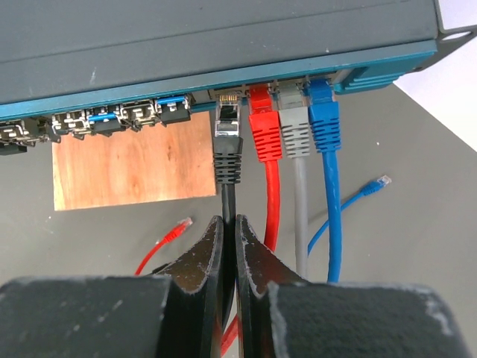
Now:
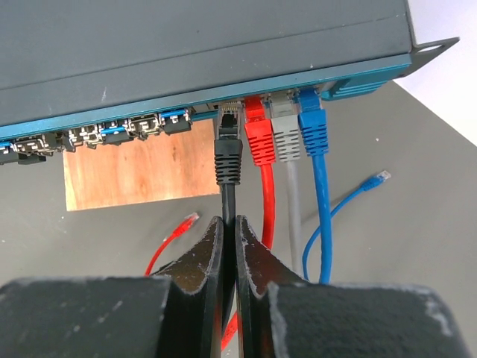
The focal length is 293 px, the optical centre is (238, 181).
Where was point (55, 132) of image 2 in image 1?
[37, 118]
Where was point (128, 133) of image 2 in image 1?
[120, 121]
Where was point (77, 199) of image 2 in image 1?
[65, 198]
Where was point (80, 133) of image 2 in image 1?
[65, 120]
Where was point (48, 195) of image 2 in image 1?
[34, 194]
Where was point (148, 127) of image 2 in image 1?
[143, 116]
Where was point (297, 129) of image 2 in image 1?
[307, 122]
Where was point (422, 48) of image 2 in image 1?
[449, 35]
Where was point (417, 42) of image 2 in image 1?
[444, 28]
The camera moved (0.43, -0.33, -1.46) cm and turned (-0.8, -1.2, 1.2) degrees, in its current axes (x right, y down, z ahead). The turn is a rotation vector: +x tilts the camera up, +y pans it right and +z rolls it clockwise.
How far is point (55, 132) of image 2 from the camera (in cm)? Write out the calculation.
In image 1: (37, 118)
Lens distortion: small
Corrected for the turn = (37, 118) rotated by (0.8, 1.2, -1.2) degrees = (44, 119)
Shift in y = 119 - 132 = -13 px
Pixels from centre = 119 - 181 = -62 px
Depth = (focal length * move down - pixels from centre * move ahead) / shift = (293 * (-0.33) - (-62) * (-1.46)) / (-13) = (-96.69 - 90.52) / (-13) = -187.21 / (-13) = 14.4 cm
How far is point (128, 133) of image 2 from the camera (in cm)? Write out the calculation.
In image 1: (120, 121)
Lens distortion: small
Corrected for the turn = (120, 121) rotated by (0.8, 1.2, -1.2) degrees = (125, 120)
Shift in y = 120 - 133 = -13 px
Pixels from centre = 120 - 181 = -61 px
Depth = (focal length * move down - pixels from centre * move ahead) / shift = (293 * (-0.33) - (-61) * (-1.46)) / (-13) = (-96.69 - 89.06) / (-13) = -185.75 / (-13) = 14.3 cm
